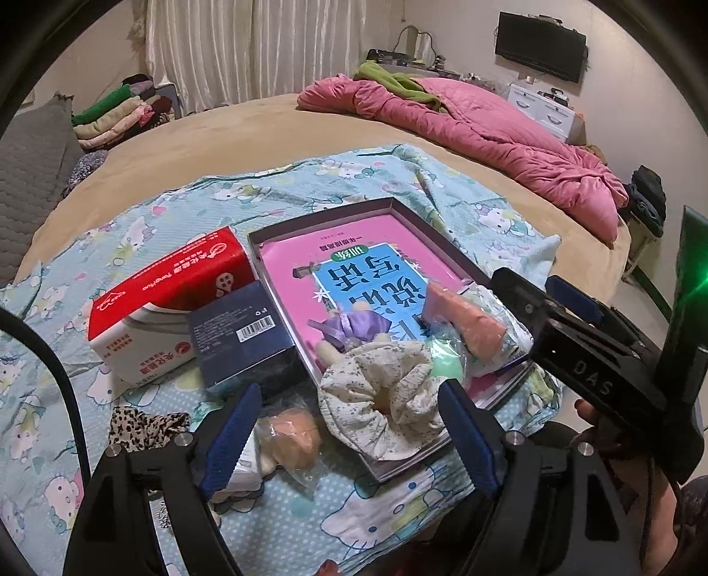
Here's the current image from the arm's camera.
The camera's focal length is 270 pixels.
Operator: Say how far point 371,165 is from the dark blue box at pixel 243,336. Use a full sentence.
Robot: A string stretched from point 371,165 to the dark blue box at pixel 243,336 would measure 49.3 centimeters.
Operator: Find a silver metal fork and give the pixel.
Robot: I can't answer that: there isn't a silver metal fork in the photo.
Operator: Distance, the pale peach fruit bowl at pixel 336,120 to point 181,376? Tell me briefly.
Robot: I can't spot any pale peach fruit bowl.
Operator: Tell me which of the leopard scrunchie and point 292,300 sits nearer to the lens. Use a full sentence.
Robot: From the camera's viewpoint, the closer of the leopard scrunchie and point 292,300 is the leopard scrunchie.
